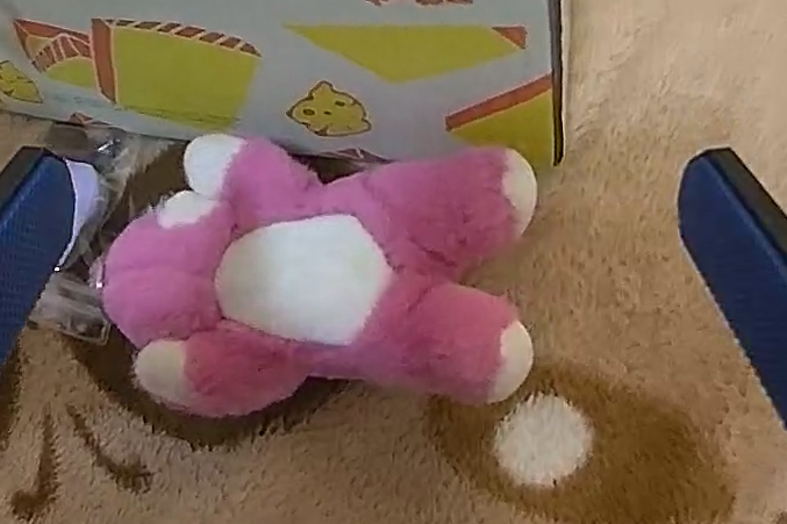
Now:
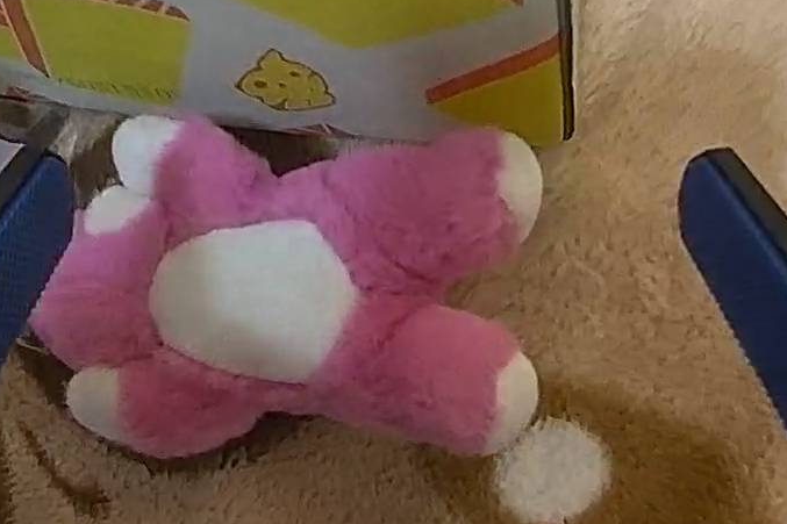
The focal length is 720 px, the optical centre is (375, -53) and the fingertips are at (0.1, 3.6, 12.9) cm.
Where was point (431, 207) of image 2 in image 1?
[452, 201]
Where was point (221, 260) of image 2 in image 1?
[281, 245]
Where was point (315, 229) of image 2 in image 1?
[357, 221]
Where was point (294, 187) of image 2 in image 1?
[339, 190]
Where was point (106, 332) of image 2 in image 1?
[175, 310]
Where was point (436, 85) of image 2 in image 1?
[454, 113]
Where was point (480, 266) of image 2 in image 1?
[489, 252]
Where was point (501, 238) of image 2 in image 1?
[506, 228]
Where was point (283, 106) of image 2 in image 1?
[325, 131]
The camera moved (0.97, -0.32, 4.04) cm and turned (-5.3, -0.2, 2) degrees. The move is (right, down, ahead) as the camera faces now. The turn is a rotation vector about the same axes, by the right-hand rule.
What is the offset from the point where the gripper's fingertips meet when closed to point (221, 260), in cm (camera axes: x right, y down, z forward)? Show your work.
In image 1: (281, 245)
Lens distortion: significant, but it mostly cancels in the depth
Without the rotation = (281, 245) rotated by (5.3, 0.2, -2) degrees = (296, 172)
Parallax in y = 172 − 260 = -88 px
Pixels from centre = 172 − (-53) = 225 px
Depth = (focal length × move down − pixels from centre × move ahead) ÷ parallax = (720 × (-0.32) − 225 × 4.04) ÷ (-88) = (-230.4 − 909) ÷ (-88) = -1139.4 ÷ (-88) = 12.9 cm
Right of the camera ≈ -3.0 cm
Down from the camera ≈ 6.2 cm
Offset = (right, down, depth) − fingertips = (-3.0, 6.2, 12.9) − (0.1, 3.6, 12.9) = (-3.1, 2.6, 0.0) cm
If I closed now, would that point be between the fingertips? no
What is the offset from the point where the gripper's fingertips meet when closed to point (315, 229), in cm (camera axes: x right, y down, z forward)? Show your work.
In image 1: (357, 221)
Lens distortion: significant, but it mostly cancels in the depth
Without the rotation = (357, 221) rotated by (5.3, 0.2, -2) degrees = (368, 148)
Parallax in y = 148 − 229 = -81 px
Pixels from centre = 148 − (-53) = 201 px
Depth = (focal length × move down − pixels from centre × move ahead) ÷ parallax = (720 × (-0.32) − 201 × 4.04) ÷ (-81) = (-230.4 − 812.04) ÷ (-81) = -1042.44 ÷ (-81) = 12.9 cm
Right of the camera ≈ -1.1 cm
Down from the camera ≈ 5.3 cm
Offset = (right, down, depth) − fingertips = (-1.1, 5.3, 12.9) − (0.1, 3.6, 12.9) = (-1.2, 1.7, 0.0) cm
If I closed now, would that point be between the fingertips? maybe
